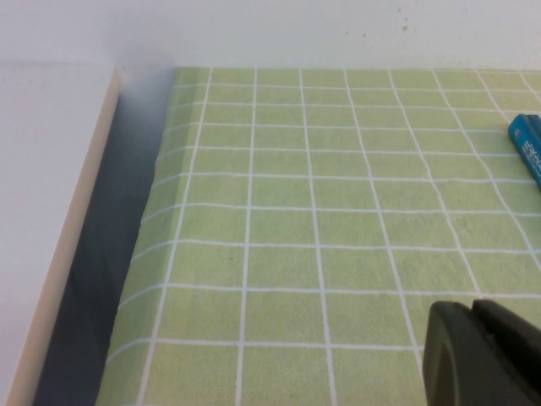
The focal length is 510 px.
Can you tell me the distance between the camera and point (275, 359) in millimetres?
289

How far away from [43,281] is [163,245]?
3.15 inches

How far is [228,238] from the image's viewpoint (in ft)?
1.216

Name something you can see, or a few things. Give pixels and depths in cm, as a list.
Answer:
- book (528,144): 43.2 cm

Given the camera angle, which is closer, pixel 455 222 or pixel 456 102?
pixel 455 222

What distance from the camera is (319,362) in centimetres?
28.8

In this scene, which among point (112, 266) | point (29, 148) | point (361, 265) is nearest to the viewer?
point (361, 265)

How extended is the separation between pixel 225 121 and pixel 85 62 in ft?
0.640

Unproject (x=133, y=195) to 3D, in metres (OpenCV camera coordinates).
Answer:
(-0.184, -0.019, 0.701)

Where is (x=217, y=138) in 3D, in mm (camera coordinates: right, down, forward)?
(-45, -64, 459)

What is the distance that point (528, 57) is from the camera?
55.9cm

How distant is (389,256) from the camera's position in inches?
14.29

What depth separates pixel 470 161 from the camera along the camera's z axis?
445mm

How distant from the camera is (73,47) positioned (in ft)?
1.804

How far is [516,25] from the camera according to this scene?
53.3 cm

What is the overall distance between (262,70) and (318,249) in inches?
10.72

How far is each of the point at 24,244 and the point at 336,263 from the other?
0.718 ft
